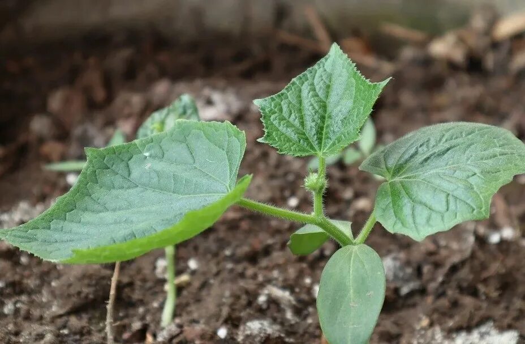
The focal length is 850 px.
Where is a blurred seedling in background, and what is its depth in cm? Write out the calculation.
Position in the image: (145, 131)
Endpoints: (153, 113), (162, 325)
Size in the image = sqrt((162 - 153)^2 + (325 - 113)^2) = 212 px
Actual size: about 9.3 cm
Distance from the camera = focal length * actual size / size in the image = 850 * 9.3 / 212 = 37.3 cm
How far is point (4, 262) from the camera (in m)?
0.374
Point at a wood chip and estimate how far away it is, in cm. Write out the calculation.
Position in the image: (404, 33)
Endpoints: (380, 26), (428, 40)
Size in the image = sqrt((428 - 380)^2 + (40 - 26)^2) = 50 px
Actual size: about 3.2 cm
Distance from the camera = focal length * actual size / size in the image = 850 * 3.2 / 50 = 54.4 cm
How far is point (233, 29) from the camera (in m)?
0.551
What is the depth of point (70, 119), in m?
0.488
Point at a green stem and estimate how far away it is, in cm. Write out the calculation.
Position in the image: (297, 219)
Endpoints: (240, 199), (351, 240)
Size in the image = sqrt((351 - 240)^2 + (240 - 199)^2) = 118 px
Actual size: about 4.2 cm
Distance from the camera = focal length * actual size / size in the image = 850 * 4.2 / 118 = 30.3 cm
